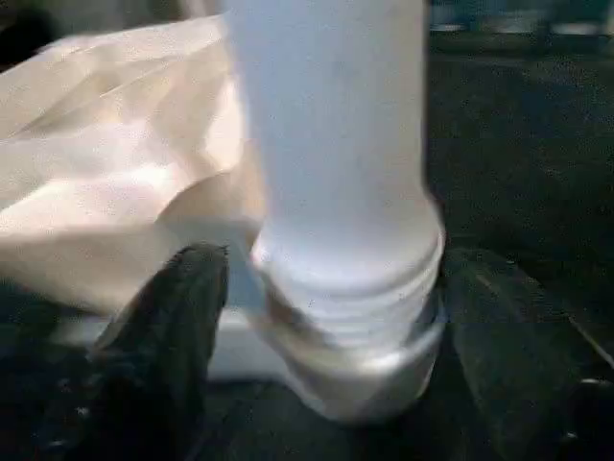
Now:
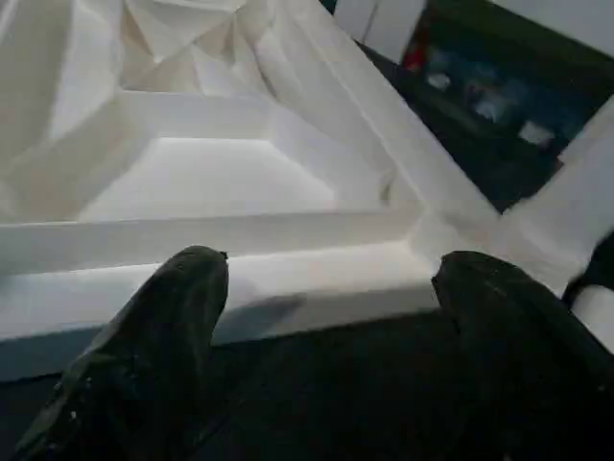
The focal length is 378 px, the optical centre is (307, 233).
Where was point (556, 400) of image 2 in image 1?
on the gripper
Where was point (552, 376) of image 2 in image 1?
on the gripper
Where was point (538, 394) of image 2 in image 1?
on the gripper
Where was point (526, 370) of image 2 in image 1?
on the gripper
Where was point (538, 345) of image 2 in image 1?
on the gripper
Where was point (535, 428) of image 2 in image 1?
on the gripper
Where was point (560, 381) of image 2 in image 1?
on the gripper
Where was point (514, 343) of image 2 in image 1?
on the gripper
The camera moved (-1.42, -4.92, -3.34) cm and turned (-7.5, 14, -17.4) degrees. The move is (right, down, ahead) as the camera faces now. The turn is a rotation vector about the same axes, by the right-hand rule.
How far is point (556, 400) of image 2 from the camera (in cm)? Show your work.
Same point in image 1: it moves with the camera, so can't triangulate
Estimated depth ≈ 6.4 cm
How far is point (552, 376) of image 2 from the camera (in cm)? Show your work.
Same point in image 1: it moves with the camera, so can't triangulate
Estimated depth ≈ 6.6 cm
